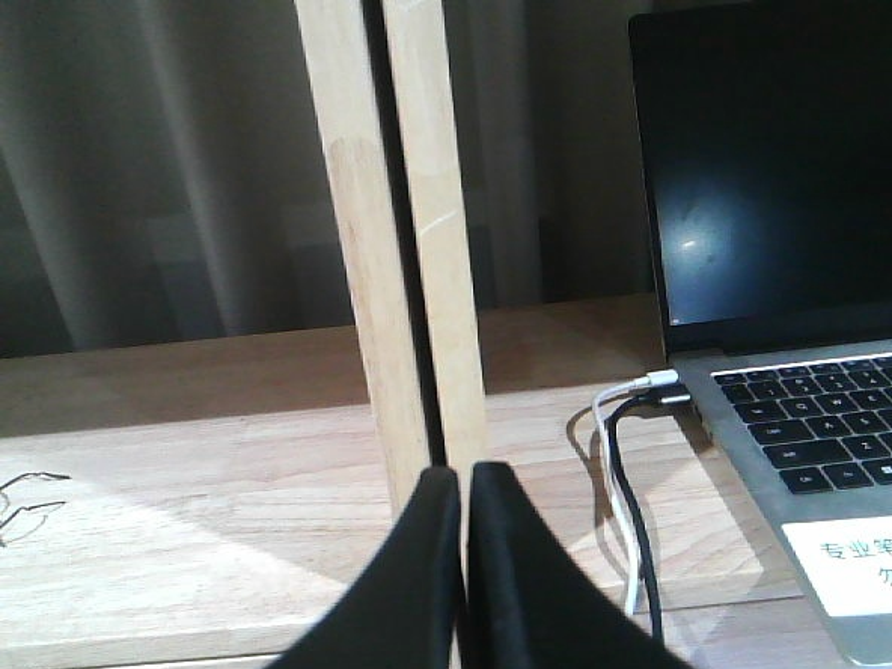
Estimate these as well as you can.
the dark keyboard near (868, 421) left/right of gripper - right
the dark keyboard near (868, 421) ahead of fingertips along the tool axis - 24 cm
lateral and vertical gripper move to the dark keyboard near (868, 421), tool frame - right: 21 cm, down: 11 cm
